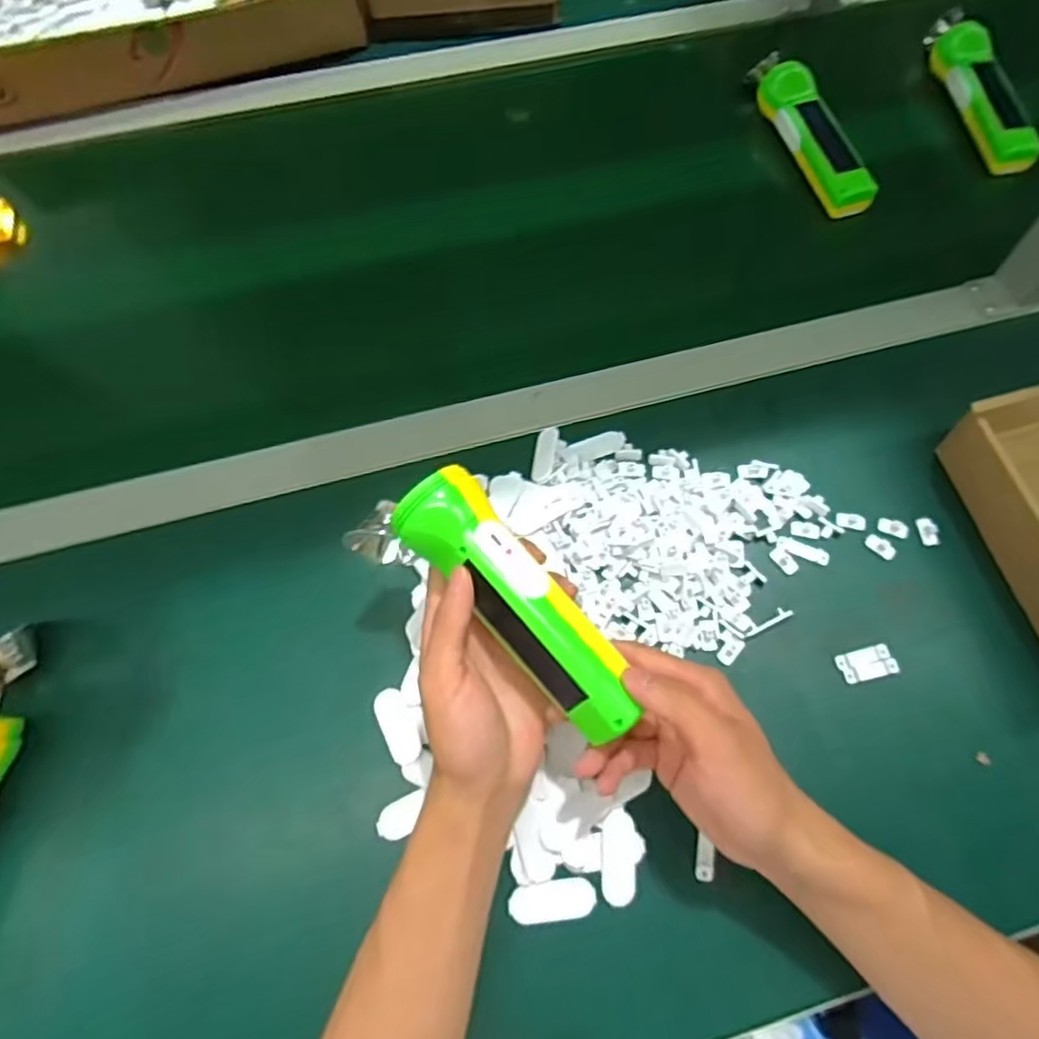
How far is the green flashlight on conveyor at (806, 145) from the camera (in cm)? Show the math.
Edge pixels: (764, 58), (856, 215)
Actual size ≈ 17.3 cm
Apparent size = √((856 − 764)² + (215 − 58)²) = 182 px
Focal length ≈ 660 px
Depth = focal length × actual size ÷ apparent size = 660 × 17.3 ÷ 182 = 62.7 cm
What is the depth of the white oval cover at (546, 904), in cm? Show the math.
Edge pixels: (507, 907), (596, 895)
Actual size ≈ 5.3 cm
Apparent size = √((596 − 507)² + (907 − 895)²) = 90 px
Depth = focal length × actual size ÷ apparent size = 660 × 5.3 ÷ 90 = 38.9 cm
